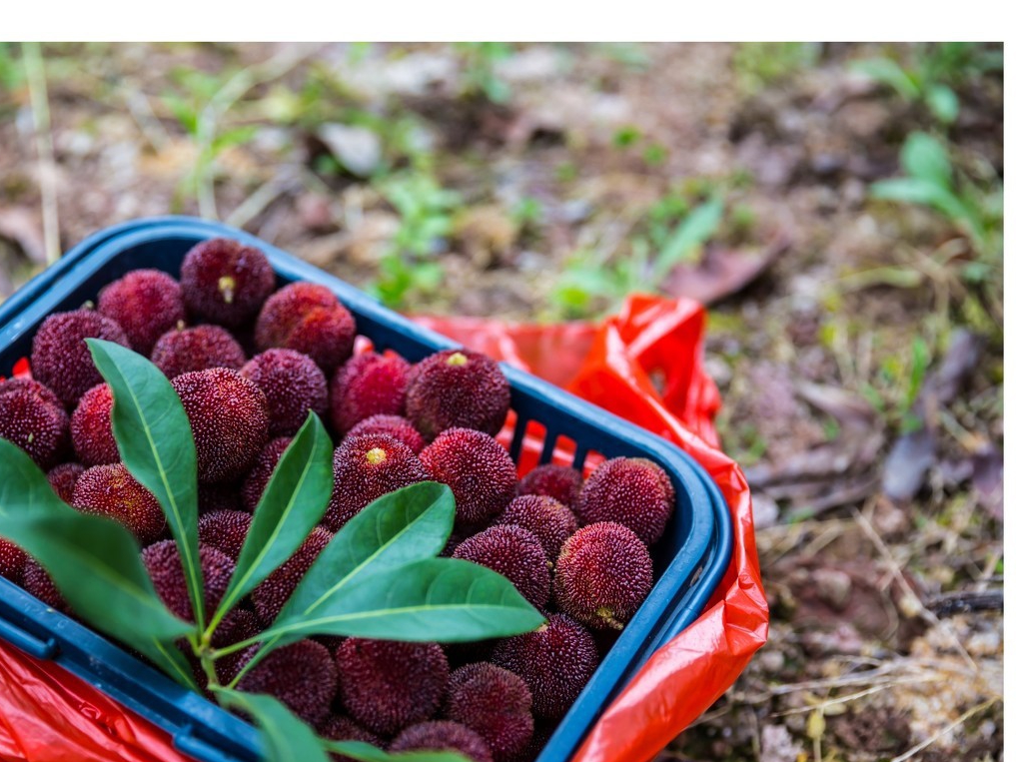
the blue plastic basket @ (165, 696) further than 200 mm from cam Yes.
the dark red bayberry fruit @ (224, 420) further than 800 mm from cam No.
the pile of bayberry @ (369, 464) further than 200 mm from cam Yes.
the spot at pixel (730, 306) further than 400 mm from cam Yes.
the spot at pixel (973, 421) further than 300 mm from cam Yes.
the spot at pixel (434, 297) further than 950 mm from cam No.
